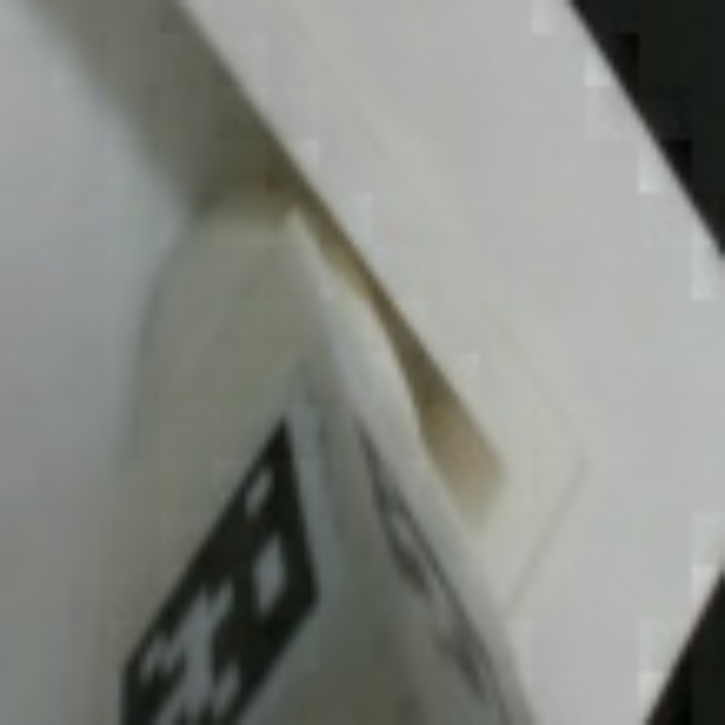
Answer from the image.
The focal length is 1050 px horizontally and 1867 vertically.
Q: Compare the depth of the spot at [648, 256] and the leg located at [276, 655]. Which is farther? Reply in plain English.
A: the spot at [648, 256]
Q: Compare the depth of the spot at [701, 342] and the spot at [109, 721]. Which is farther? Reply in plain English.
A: the spot at [701, 342]
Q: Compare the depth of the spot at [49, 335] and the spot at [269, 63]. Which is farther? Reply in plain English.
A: the spot at [49, 335]
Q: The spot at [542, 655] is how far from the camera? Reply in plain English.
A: Close to 12.9 centimetres.
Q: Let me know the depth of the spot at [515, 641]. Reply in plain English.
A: Roughly 12.8 centimetres.
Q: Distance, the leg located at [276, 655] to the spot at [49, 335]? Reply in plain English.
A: It's about 7.1 centimetres.
